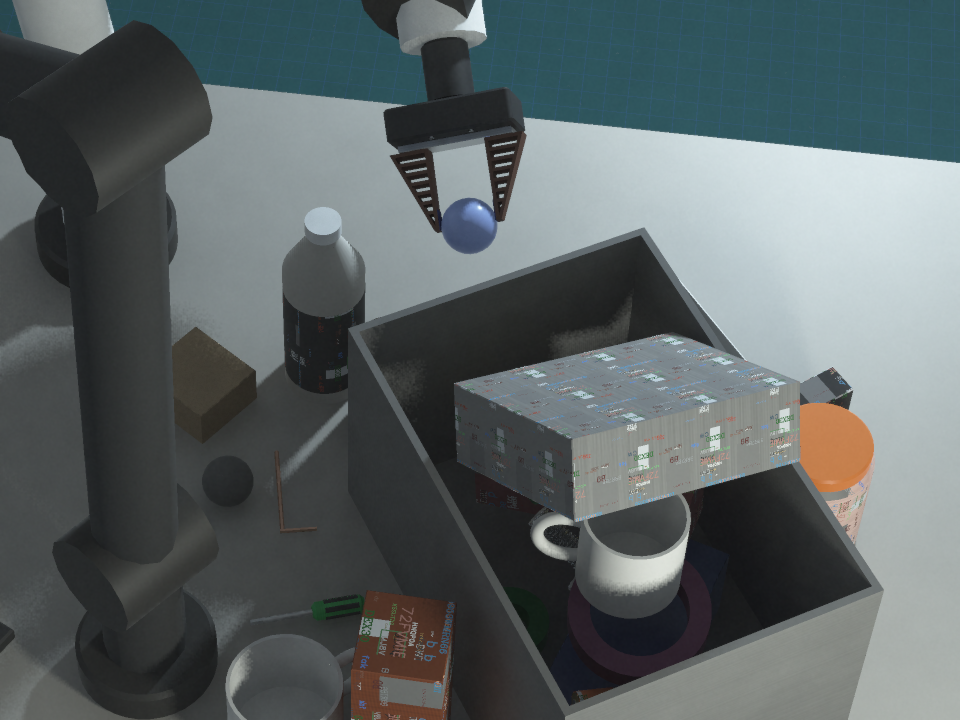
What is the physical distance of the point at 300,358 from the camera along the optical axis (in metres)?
2.310

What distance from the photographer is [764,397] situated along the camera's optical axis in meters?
2.013

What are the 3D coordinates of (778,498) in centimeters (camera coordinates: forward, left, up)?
(210.5, -23.0, -10.7)

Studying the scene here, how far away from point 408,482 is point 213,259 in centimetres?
43.0

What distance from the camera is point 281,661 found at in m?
2.143

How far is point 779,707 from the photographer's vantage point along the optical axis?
206.4 cm

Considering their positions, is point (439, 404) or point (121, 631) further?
point (439, 404)

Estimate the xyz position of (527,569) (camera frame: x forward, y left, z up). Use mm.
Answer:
(2251, -39, -173)

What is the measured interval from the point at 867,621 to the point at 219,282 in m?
0.712

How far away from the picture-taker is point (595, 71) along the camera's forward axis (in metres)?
3.836

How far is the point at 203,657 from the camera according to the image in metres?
2.151

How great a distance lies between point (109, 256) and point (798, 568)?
25.96 inches

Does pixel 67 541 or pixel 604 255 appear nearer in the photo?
pixel 67 541

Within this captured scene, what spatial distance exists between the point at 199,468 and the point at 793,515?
0.524m

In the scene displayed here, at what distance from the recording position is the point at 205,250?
96.57 inches

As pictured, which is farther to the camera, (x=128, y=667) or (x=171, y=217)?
(x=171, y=217)

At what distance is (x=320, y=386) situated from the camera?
7.649 feet
